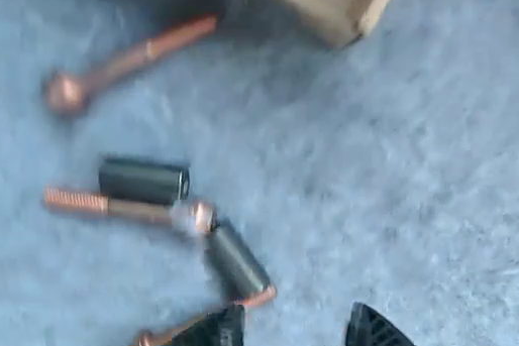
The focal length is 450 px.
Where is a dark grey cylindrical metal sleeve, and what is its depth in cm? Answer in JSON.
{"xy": [125, 179], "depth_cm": 18.5}
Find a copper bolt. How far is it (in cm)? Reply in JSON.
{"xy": [70, 93], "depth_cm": 17.4}
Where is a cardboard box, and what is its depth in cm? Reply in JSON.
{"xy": [341, 15], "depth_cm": 13.8}
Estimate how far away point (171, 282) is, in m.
0.21
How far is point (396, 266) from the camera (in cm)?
21.1
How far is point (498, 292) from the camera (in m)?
0.21
